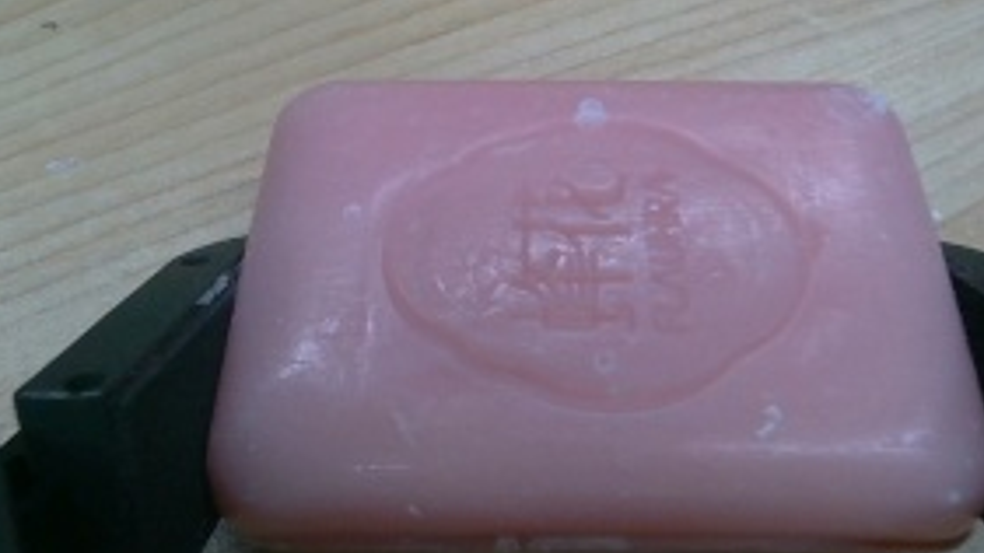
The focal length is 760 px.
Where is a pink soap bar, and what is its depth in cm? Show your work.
Position in the image: (597, 344)
Edge pixels: (236, 318), (957, 318)
Apparent size = 957 − 236 = 721 px
Physical size ≈ 7.3 cm
Depth = focal length × physical size / apparent size = 760 × 7.3 / 721 = 7.7 cm
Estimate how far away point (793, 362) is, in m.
0.072
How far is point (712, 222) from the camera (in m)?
0.078
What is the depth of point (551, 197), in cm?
7.9
